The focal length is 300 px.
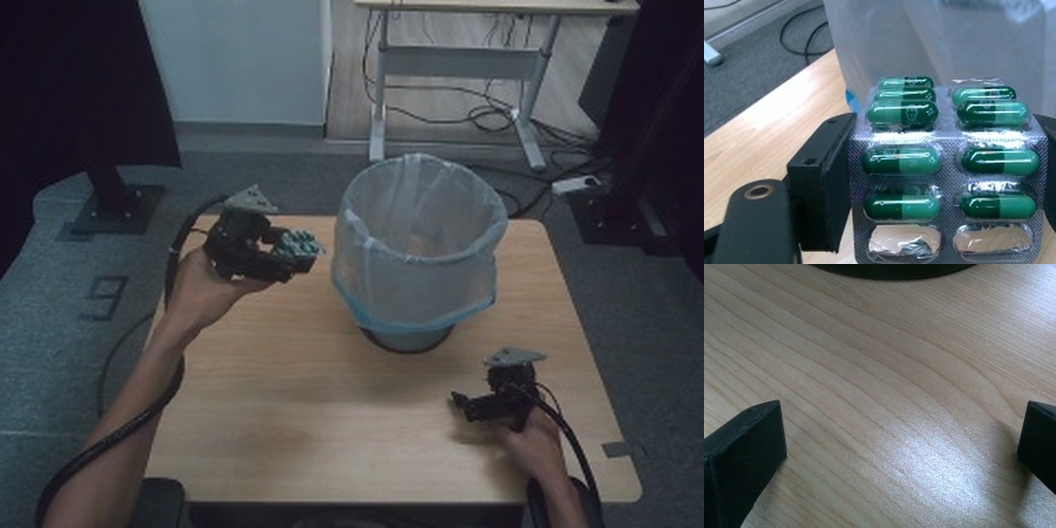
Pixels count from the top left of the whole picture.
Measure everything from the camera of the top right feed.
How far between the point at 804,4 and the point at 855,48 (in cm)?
173.7

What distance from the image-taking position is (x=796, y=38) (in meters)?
1.59

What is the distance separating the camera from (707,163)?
43.3 cm

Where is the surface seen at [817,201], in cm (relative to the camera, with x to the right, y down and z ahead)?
(-1.4, 1.6, 7.3)

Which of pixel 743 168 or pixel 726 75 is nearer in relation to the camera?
pixel 743 168

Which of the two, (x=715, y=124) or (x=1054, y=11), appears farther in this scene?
(x=715, y=124)

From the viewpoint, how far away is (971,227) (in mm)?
84

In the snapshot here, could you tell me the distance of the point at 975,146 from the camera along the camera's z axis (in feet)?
0.26

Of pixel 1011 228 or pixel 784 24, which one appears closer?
pixel 1011 228

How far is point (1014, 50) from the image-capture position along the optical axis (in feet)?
0.47

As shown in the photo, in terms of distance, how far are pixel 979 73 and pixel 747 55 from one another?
5.184 ft

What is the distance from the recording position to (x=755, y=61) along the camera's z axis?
1.52 metres

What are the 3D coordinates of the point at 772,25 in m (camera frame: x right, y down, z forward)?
(-0.553, -0.557, 1.672)

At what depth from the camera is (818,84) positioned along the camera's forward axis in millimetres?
497

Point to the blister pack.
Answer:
[946,175]

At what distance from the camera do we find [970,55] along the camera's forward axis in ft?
0.51

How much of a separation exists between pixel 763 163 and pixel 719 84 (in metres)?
1.19

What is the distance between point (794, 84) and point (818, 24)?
1255 mm
